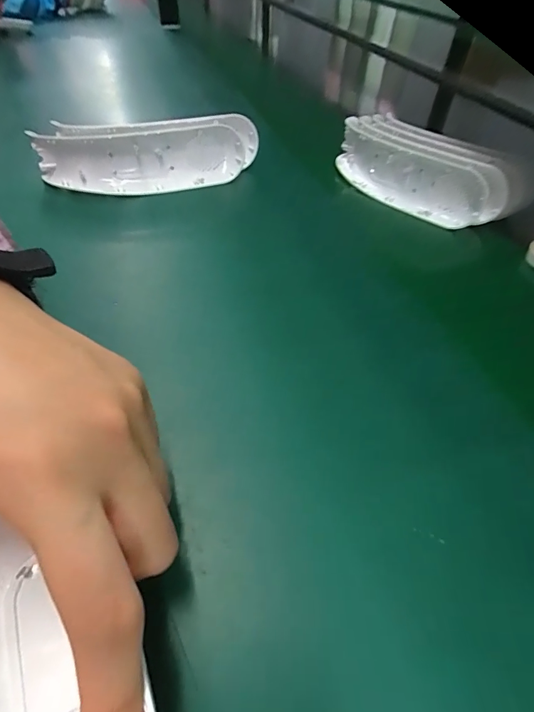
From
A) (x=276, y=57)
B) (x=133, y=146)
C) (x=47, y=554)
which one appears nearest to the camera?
(x=47, y=554)

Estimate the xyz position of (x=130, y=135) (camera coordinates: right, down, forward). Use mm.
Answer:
(-123, -198, 346)

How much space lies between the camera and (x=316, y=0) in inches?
82.67

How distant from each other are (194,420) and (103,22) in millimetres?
1212

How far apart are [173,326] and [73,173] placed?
0.189 meters

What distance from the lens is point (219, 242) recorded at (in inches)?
17.15

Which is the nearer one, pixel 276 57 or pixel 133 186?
pixel 133 186

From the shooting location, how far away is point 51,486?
0.101 metres

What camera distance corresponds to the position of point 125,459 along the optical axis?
0.398ft

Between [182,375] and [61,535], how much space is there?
1.304 ft

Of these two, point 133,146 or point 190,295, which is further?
point 190,295

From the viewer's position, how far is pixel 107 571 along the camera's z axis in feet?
0.318

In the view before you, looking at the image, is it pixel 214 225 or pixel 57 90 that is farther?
pixel 57 90

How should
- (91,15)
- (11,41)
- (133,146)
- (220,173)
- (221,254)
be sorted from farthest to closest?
(91,15), (11,41), (221,254), (220,173), (133,146)

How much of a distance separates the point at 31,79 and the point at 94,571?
3.493 feet

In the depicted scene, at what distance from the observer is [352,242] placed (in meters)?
0.474

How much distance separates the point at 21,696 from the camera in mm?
114

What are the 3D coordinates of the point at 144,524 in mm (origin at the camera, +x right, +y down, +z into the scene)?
(-39, 53, 122)

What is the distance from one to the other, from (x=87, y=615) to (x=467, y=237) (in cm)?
40.4

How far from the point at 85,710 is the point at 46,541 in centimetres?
4.0

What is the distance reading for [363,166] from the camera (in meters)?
0.424

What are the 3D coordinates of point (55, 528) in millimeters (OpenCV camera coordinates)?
(-54, 44, 98)

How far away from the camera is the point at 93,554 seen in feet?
0.321
